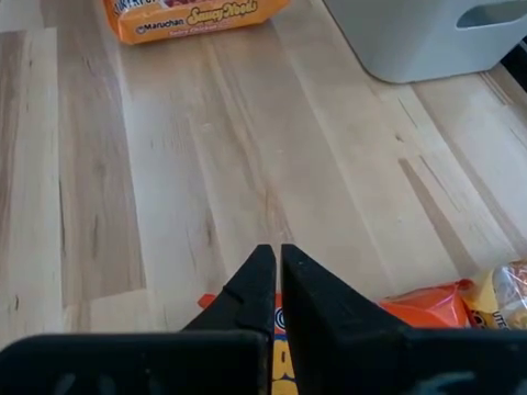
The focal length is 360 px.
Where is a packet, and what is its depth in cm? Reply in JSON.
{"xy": [143, 20], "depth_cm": 25.9}
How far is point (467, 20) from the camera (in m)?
0.24
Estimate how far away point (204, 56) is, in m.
0.28
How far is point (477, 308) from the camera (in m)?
0.17
